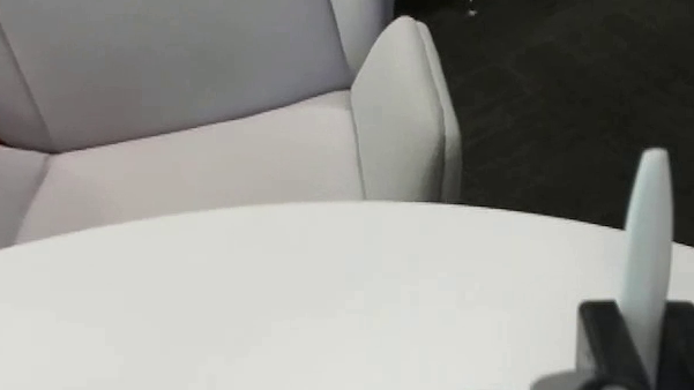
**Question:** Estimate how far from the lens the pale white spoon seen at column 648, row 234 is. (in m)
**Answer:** about 0.169 m

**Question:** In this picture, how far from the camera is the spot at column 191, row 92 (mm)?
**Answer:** about 1090 mm

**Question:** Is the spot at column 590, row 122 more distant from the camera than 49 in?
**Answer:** yes

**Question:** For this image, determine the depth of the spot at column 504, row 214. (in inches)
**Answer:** about 15.3 in

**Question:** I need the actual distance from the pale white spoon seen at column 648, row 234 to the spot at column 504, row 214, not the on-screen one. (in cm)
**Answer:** about 22.0 cm

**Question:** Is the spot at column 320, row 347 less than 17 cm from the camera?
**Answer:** no

